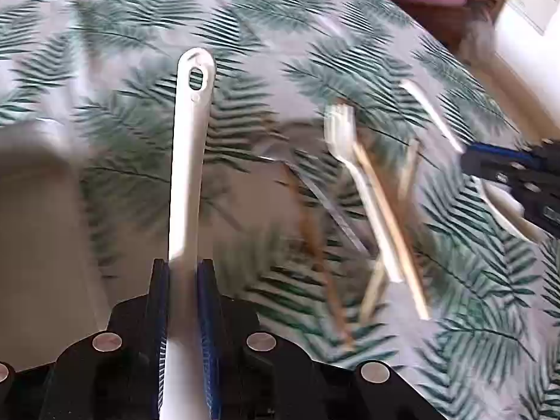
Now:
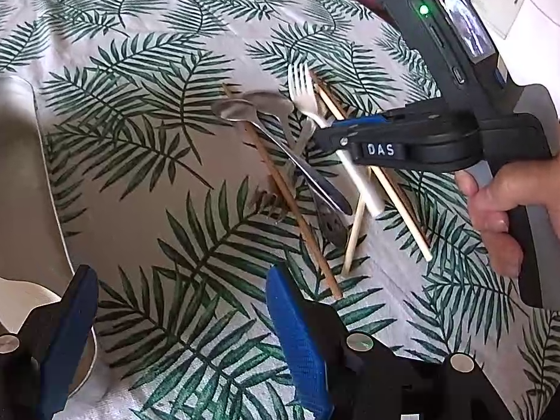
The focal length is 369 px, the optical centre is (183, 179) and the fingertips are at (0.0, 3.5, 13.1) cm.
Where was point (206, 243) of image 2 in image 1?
[234, 290]
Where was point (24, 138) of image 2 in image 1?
[58, 174]
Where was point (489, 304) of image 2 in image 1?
[497, 349]
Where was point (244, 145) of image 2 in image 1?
[277, 184]
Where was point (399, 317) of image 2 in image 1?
[408, 364]
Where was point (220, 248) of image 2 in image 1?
[247, 295]
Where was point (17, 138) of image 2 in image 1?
[51, 174]
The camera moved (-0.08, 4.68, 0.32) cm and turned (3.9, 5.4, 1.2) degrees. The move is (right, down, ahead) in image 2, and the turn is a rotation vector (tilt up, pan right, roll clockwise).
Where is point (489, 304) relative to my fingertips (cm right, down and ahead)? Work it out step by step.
Match in image 1: (497, 349)
Lens distortion: too large to triangulate
Depth ≈ 19.4 cm
Right of the camera ≈ 23.1 cm
Down from the camera ≈ 9.4 cm
From the fingertips = (right, down, depth) − fingertips = (23.1, 9.4, 19.4) − (0.0, 3.5, 13.1) = (23.1, 5.9, 6.3) cm
Between the fingers? no
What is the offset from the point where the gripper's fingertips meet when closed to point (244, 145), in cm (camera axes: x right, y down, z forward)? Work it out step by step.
Match in image 1: (277, 184)
Lens distortion: small
Without the rotation = (277, 184) rotated by (-3.9, -5.4, -1.2) degrees = (241, 207)
Shift in y = 207 − 145 = 62 px
Pixels from centre = 207 − 179 = 28 px
Depth = (focal length × move down − pixels from centre × move ahead) ÷ shift = (369 × 4.68 − 28 × 0.32) ÷ 62 = (1726.92 − 8.96) ÷ 62 = 1717.96 ÷ 62 = 27.7 cm
Right of the camera = (x − centre x) × depth ÷ focal length = (244 − 183) × 27.7 ÷ 369 = 4.6 cm
Down from the camera = (y − centre y) × depth ÷ focal length = (145 − 179) × 27.7 ÷ 369 = -2.6 cm
From the fingertips = (right, down, depth) − fingertips = (4.6, -2.6, 27.7) − (0.0, 3.5, 13.1) = (4.6, -6.1, 14.6) cm
Between the fingers? no
